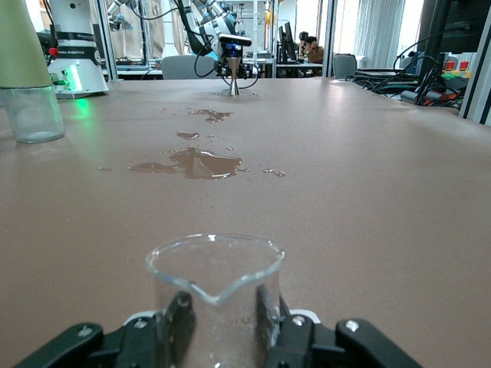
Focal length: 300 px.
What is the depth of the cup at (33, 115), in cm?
45.3
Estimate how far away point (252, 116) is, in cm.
66.9
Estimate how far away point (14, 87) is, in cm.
44.5
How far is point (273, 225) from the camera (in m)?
0.25
